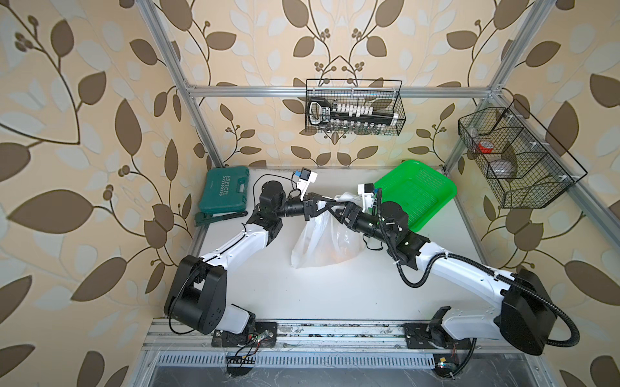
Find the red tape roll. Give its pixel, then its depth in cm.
(486, 147), 82.8 cm
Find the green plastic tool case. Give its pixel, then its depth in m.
(224, 190), 1.081 m
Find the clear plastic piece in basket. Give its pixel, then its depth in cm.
(501, 168), 81.7 cm
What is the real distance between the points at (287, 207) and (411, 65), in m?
0.698
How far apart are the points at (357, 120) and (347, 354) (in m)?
0.773
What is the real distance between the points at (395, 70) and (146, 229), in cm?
101.9
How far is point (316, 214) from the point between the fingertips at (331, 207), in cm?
5.7
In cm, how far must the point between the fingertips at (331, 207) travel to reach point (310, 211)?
9.0
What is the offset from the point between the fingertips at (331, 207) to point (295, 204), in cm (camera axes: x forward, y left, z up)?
-4.8, 10.6, 1.4
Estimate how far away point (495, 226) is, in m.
0.946
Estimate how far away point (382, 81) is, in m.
0.927
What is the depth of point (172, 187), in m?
0.880
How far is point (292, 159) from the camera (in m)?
1.232
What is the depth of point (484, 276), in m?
0.466
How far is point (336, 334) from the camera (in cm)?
76.7
